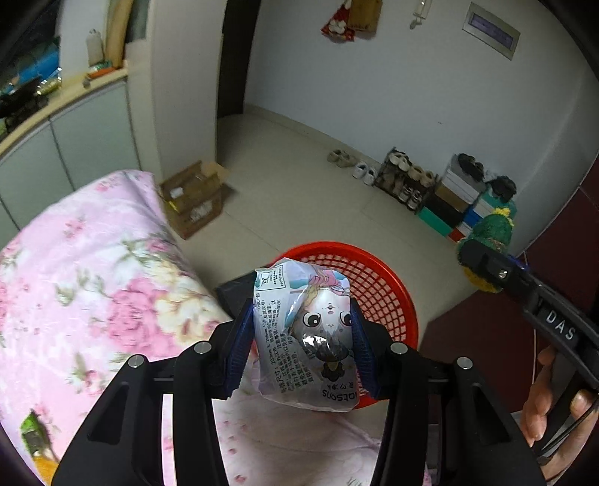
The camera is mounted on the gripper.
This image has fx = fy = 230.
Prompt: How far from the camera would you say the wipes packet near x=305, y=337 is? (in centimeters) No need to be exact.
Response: Roughly 10 centimeters from the viewpoint.

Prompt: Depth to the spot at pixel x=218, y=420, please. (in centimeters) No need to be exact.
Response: The depth is 14 centimeters.

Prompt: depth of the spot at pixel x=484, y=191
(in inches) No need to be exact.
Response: It's roughly 46 inches from the lens.

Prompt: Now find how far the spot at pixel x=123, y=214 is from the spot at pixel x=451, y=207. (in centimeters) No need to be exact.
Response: Roughly 172 centimeters.

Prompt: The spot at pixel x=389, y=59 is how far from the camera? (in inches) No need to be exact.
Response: It's about 44 inches away.

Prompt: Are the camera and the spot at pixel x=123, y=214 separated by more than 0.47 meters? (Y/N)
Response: N

